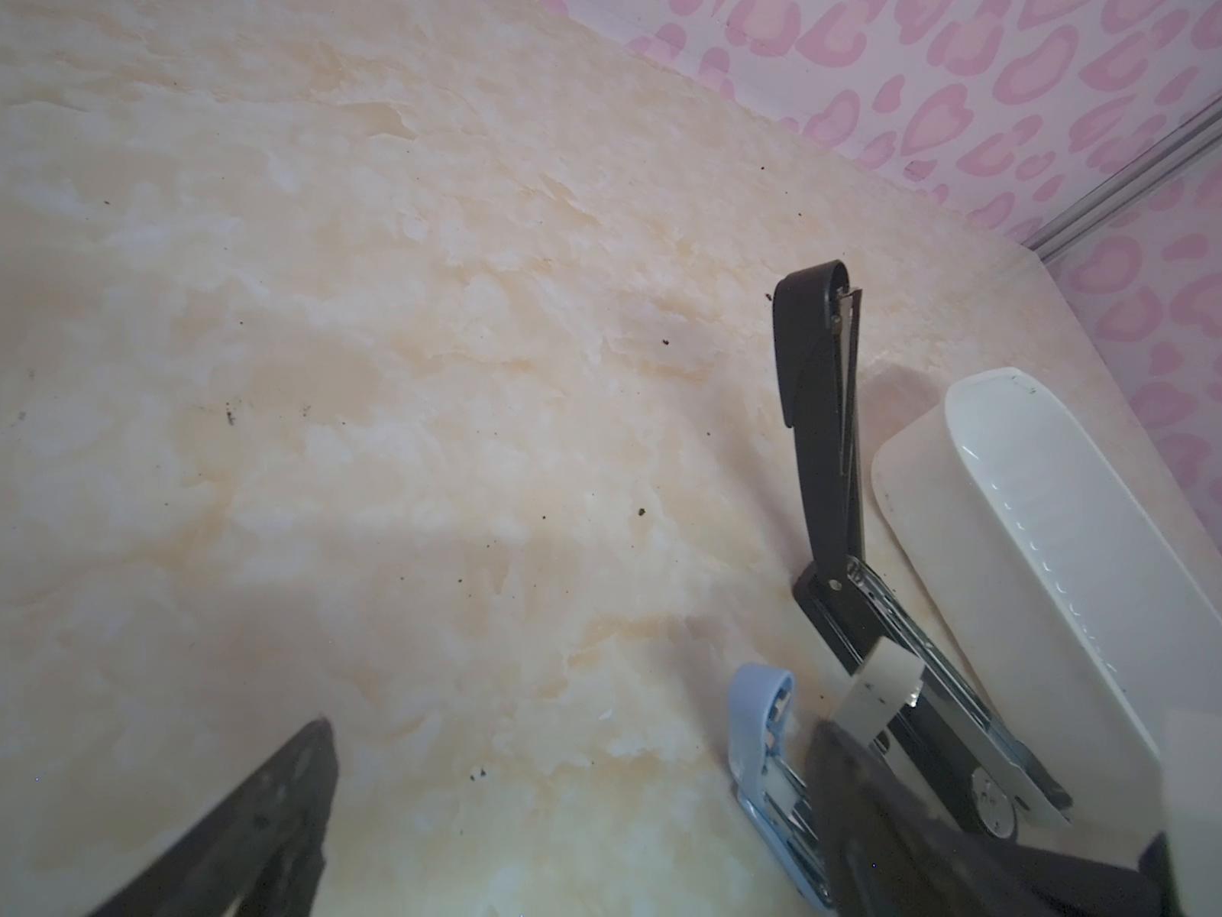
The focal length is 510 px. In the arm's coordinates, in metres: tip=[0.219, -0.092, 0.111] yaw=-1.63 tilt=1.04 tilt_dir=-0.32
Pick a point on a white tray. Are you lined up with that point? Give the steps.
White tray: at (1026, 504)
Spot straight below the gripper: (440, 764)
Error right in the picture ≈ 0.409 m
Error up in the picture ≈ 0.152 m
Picture right, in the arm's axes = (cos(yaw), sin(yaw)) = (cos(-1.63), sin(-1.63)) = (-0.059, -0.998)
Picture up, in the arm's axes = (-sin(yaw), cos(yaw)) = (0.998, -0.059)
Move = error right × picture right + error up × picture up = 0.409 × (-0.059, -0.998) + 0.152 × (0.998, -0.059) = (0.128, -0.417) m
Goal = tip + move = (0.219, -0.092) + (0.128, -0.417) = (0.347, -0.509) m
Length of the move = √(0.128² + (-0.417)²) = 0.436 m
Lined up (within 0.02 m)? 0.436 ≥ 0.02, so no
